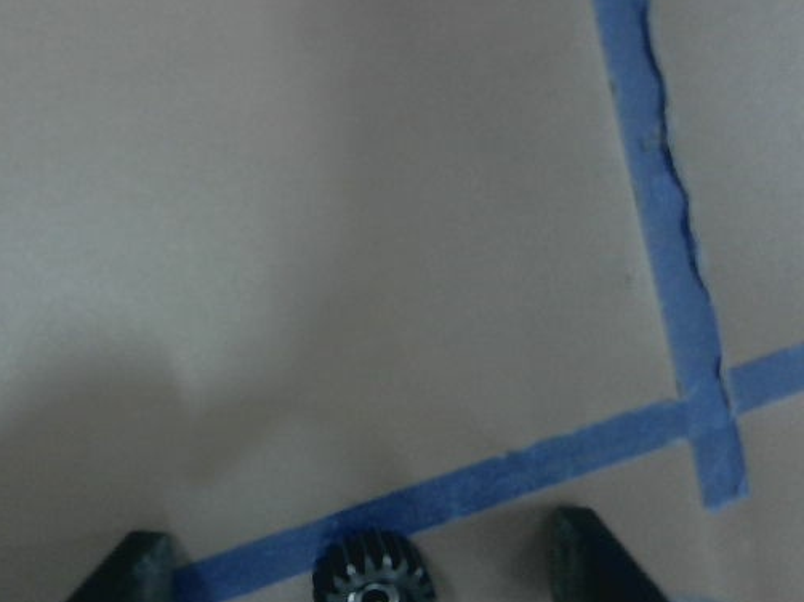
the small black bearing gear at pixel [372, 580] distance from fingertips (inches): 1.2
